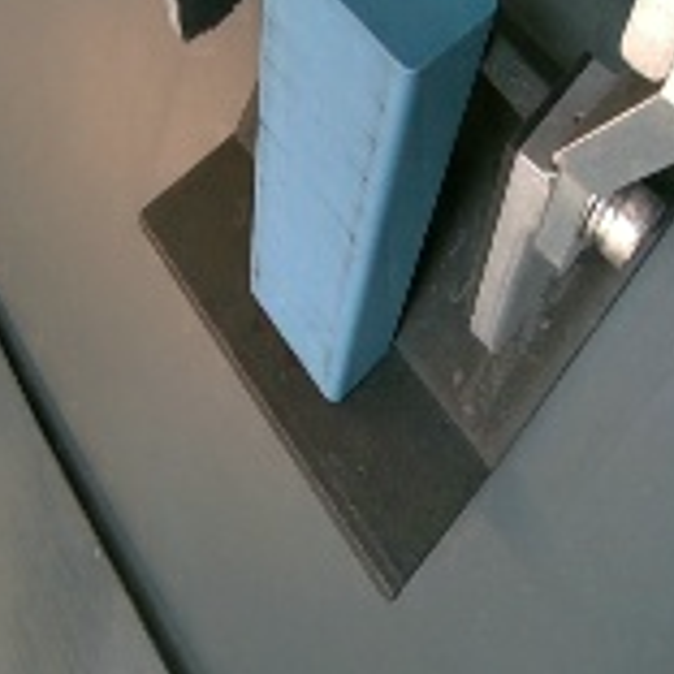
Question: What depth would a depth sensor at the camera report for point (671, 447), in cm?
Answer: 18.1 centimetres

Question: What depth would a depth sensor at the camera report for point (473, 157), in cm?
Answer: 19.0 centimetres

Question: What depth would a depth sensor at the camera report for point (179, 235), in cm?
Answer: 21.6 centimetres

Question: What depth would a depth sensor at the camera report for point (352, 494), in cm?
Answer: 19.3 centimetres

Question: What depth would a depth sensor at the camera report for point (399, 97), in cm?
Answer: 11.7 centimetres

Question: What depth would a depth sensor at the camera report for point (300, 218), in cm?
Answer: 16.5 centimetres

Question: What's the range from the camera to point (101, 15), in cm?
Answer: 26.9 centimetres

Question: How far do you reckon point (179, 235) is from point (671, 447), in cm?
Answer: 15.0 centimetres

